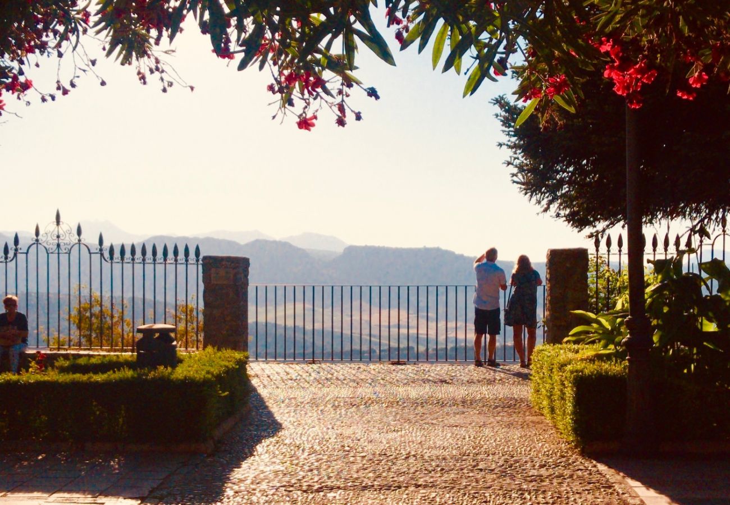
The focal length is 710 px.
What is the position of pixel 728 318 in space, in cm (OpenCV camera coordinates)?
(300, 55, 589)

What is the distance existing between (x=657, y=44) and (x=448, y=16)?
2.82 metres

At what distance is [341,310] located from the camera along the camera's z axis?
1184cm

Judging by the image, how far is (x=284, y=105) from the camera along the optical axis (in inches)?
205

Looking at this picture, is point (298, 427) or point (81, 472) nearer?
point (81, 472)

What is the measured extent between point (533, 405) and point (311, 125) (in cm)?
436

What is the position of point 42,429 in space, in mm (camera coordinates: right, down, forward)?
(-2728, 1498, 6043)

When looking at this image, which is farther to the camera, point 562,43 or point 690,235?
point 690,235

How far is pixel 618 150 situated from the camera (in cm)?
1352

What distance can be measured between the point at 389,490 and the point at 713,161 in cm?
990

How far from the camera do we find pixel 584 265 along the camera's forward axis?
10172 mm

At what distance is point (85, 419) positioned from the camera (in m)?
6.00

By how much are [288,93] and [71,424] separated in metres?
3.35

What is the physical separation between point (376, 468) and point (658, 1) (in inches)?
157

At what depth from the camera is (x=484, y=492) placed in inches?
190

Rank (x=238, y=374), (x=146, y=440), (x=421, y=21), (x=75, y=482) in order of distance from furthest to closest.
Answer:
(x=238, y=374) > (x=146, y=440) > (x=75, y=482) > (x=421, y=21)

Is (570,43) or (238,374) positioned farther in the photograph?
(238,374)

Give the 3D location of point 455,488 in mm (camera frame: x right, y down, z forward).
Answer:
(623, 1621, 4906)

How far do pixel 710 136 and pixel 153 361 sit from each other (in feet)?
32.6

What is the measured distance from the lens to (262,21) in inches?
158

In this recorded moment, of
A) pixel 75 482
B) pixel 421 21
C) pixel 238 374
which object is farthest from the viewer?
pixel 238 374

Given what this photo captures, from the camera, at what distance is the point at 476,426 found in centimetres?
695

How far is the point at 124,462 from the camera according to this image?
5609 millimetres
